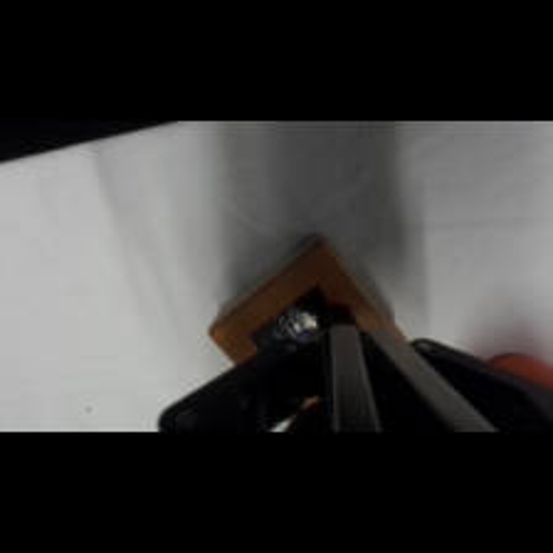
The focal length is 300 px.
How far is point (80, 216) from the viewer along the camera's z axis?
196 millimetres

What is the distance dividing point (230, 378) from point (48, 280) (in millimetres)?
185

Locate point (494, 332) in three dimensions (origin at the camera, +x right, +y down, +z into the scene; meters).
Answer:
(0.151, 0.036, 0.208)

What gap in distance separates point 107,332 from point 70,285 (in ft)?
0.135

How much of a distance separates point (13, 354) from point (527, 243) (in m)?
0.368

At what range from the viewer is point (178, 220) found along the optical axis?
0.640 feet

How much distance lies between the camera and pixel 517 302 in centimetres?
20.2

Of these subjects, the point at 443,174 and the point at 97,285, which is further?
the point at 97,285

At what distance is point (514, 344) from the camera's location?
210mm

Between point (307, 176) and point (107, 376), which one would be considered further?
point (107, 376)

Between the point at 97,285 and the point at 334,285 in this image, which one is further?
the point at 97,285

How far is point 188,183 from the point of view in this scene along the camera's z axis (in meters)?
0.189

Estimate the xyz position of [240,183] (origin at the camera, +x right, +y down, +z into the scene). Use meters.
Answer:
(-0.023, -0.061, 0.189)

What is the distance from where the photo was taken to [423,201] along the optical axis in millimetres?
188

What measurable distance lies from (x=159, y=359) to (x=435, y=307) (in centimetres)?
20.0

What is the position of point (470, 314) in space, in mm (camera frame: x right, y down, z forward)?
(132, 24, 205)

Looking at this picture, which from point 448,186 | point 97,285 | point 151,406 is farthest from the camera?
point 151,406

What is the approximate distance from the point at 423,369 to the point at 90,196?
0.692ft

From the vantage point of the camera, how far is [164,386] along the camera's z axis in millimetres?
226

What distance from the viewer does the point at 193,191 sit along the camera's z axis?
19.0 cm

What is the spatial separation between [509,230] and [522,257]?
2.1 cm

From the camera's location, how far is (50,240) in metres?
0.201

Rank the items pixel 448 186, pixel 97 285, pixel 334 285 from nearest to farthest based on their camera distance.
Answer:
pixel 334 285, pixel 448 186, pixel 97 285
